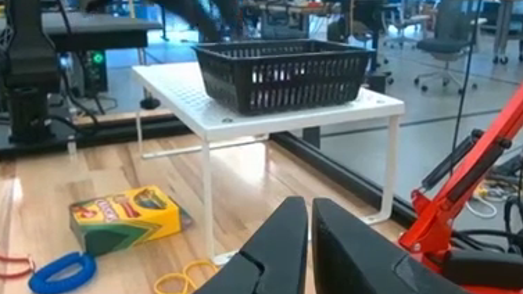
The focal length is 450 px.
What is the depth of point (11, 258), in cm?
42.7
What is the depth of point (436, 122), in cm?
326.5
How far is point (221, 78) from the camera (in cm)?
40.8
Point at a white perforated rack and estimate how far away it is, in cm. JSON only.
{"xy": [172, 81], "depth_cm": 55.2}
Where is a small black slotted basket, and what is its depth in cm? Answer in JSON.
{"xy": [265, 76], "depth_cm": 38.2}
